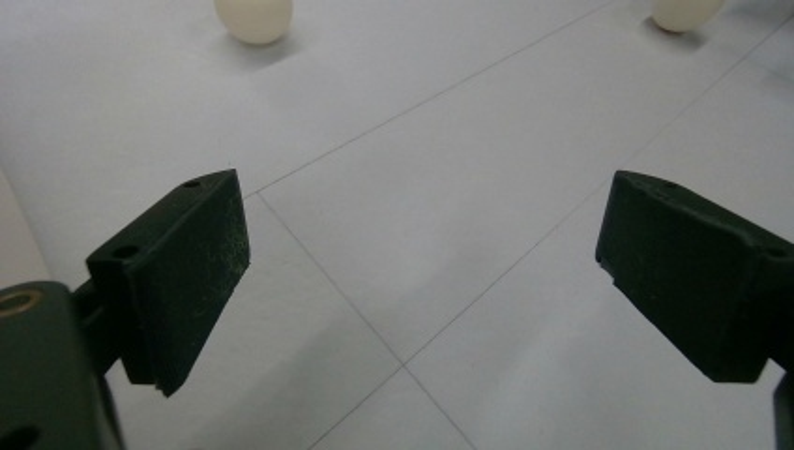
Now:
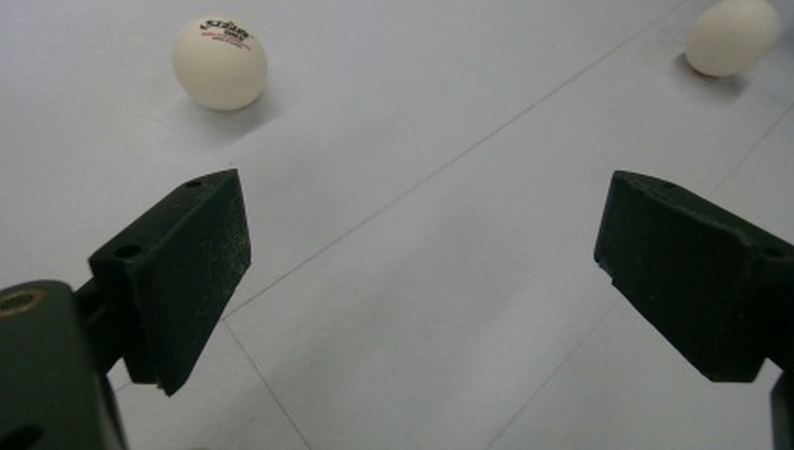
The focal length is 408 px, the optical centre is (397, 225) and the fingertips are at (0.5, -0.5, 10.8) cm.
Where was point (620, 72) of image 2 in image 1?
[596, 29]
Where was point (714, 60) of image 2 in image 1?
[674, 17]
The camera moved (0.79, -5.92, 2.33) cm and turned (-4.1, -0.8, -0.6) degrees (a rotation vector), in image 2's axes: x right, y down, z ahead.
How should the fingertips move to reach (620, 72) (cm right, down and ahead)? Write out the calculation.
Match in image 1: (596, 29)
Lens distortion: small
With the camera's turn undone = (596, 29) rotated by (4.1, 0.8, 0.6) degrees = (613, -8)
Parallax in y = -8 - 72 = -80 px
Pixels from centre = -8 - 225 = -233 px
Depth = (focal length * move down - pixels from centre * move ahead) / parallax = (408 * (-5.92) - (-233) * 2.33) / (-80) = (-2415.36 - (-542.89)) / (-80) = -1872.47 / (-80) = 23.4 cm
Right of the camera ≈ 12.9 cm
Down from the camera ≈ -8.9 cm
Offset = (right, down, depth) - fingertips = (12.9, -8.9, 23.4) - (0.5, -0.5, 10.8) = (12.4, -8.4, 12.6) cm
Is that point where the fingertips would close? no
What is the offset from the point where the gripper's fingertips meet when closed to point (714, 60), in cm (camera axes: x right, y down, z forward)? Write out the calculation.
Match in image 1: (674, 17)
Lens distortion: small
With the camera's turn undone = (674, 17) rotated by (4.1, 0.8, 0.6) degrees = (696, -20)
Parallax in y = -20 - 60 = -80 px
Pixels from centre = -20 - 225 = -245 px
Depth = (focal length * move down - pixels from centre * move ahead) / parallax = (408 * (-5.92) - (-245) * 2.33) / (-80) = (-2415.36 - (-570.85)) / (-80) = -1844.51 / (-80) = 23.1 cm
Right of the camera ≈ 18.2 cm
Down from the camera ≈ -9.4 cm
Offset = (right, down, depth) - fingertips = (18.2, -9.4, 23.1) - (0.5, -0.5, 10.8) = (17.7, -8.9, 12.3) cm
Is that point where the fingertips would close? no
